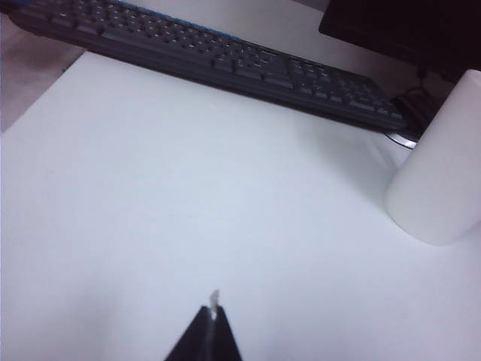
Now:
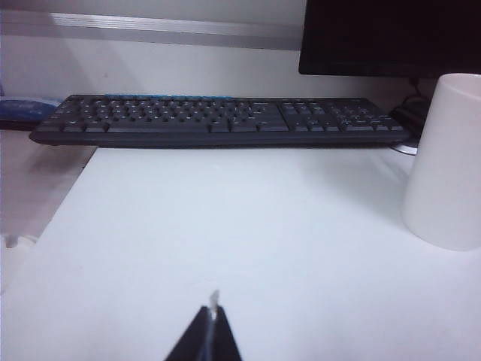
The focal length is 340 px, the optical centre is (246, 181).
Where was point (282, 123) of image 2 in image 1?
[287, 80]
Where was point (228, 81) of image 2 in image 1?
[237, 20]
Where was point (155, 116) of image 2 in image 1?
[156, 34]
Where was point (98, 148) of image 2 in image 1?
[86, 52]
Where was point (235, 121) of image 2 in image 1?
[240, 64]
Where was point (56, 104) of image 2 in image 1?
out of view
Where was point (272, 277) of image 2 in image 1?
[251, 229]
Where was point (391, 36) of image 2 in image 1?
[421, 19]
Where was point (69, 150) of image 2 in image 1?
[50, 46]
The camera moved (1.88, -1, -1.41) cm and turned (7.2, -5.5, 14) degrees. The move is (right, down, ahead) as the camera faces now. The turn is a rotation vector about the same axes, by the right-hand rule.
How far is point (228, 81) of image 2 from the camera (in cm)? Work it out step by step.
In image 1: (237, 20)
Lens distortion: small
Corrected for the turn = (237, 20) rotated by (-7.2, 5.5, -14) degrees = (237, 72)
Shift in x = 237 - 228 = 9 px, too small to triangulate
Depth by eye ≈ 59.3 cm
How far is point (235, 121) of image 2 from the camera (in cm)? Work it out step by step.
In image 1: (240, 64)
Lens distortion: small
Corrected for the turn = (240, 64) rotated by (-7.2, 5.5, -14) degrees = (250, 111)
Shift in x = 250 - 235 = 15 px
Pixels from centre = 250 - 246 = 4 px
Depth = (focal length · move right - pixels from centre · move ahead) / shift = (340 · 1.88 - 4 · (-1.41)) / 15 = (639.2 - (-5.64)) / 15 = 644.84 / 15 = 43.0 cm
